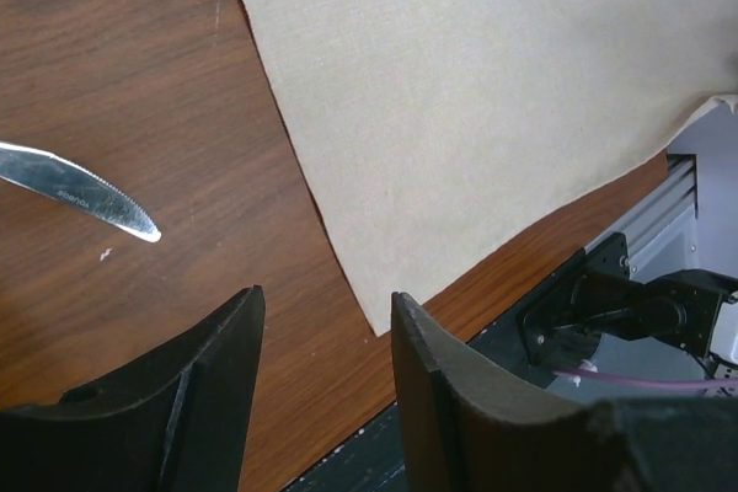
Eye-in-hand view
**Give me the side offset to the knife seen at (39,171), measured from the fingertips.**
To be in line with the knife seen at (39,171), the fingertips should slide 15.6 cm left.

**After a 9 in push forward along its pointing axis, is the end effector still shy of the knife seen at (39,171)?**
No

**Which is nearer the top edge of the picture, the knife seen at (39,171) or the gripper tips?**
The knife seen at (39,171) is nearer the top of the picture than the gripper tips.

